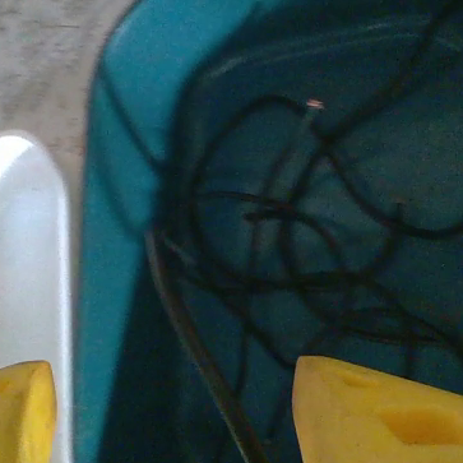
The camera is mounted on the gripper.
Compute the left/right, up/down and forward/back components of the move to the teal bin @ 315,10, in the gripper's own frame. Right by 6.1 cm / up by 5.4 cm / forward by 14.7 cm
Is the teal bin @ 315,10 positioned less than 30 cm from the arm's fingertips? Yep
